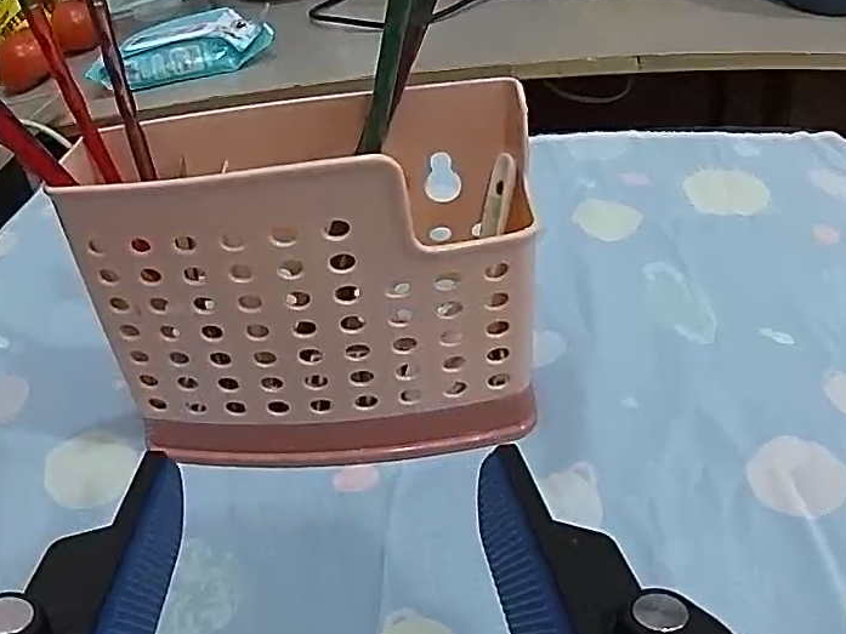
Q1. When adding a border on one side to centre the pink perforated utensil basket at (x=295, y=297), which side is left without a border, left or right?
A1. Right.

Q2. Would you be wrong to say the pink perforated utensil basket at (x=295, y=297) is in neither the centre nor the right of the picture?
A2. No.

